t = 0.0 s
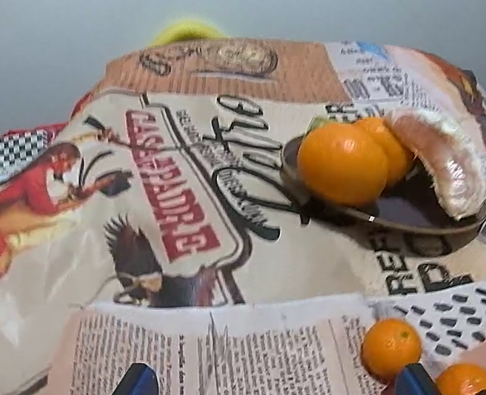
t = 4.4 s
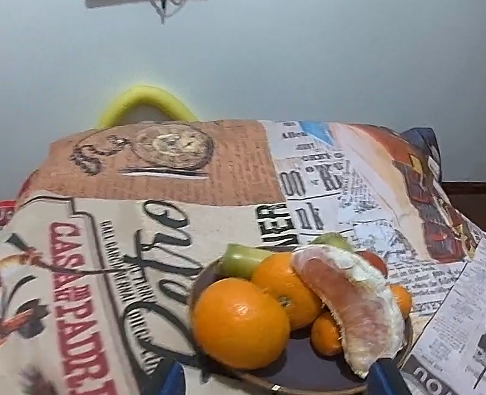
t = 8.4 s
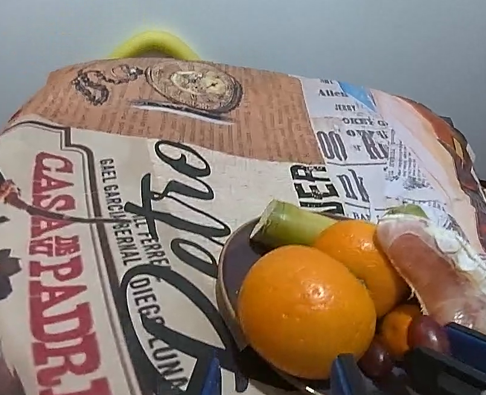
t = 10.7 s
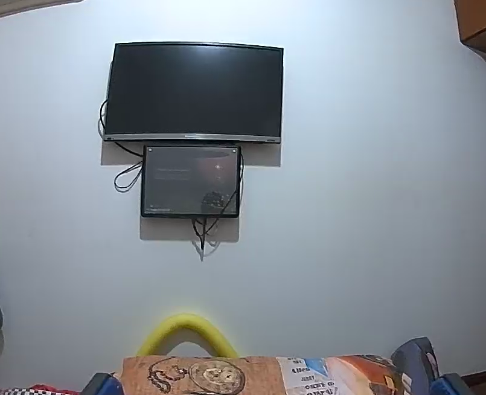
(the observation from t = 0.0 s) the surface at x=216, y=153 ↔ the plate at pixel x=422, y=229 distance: 21 cm
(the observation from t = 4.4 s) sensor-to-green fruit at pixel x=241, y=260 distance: 32 cm
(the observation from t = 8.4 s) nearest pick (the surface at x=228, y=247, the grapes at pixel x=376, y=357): the grapes at pixel x=376, y=357
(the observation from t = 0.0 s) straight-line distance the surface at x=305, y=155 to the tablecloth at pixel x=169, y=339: 15 cm
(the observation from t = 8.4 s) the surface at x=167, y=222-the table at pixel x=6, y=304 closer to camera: the table at pixel x=6, y=304
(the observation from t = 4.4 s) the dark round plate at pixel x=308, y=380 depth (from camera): 24 cm
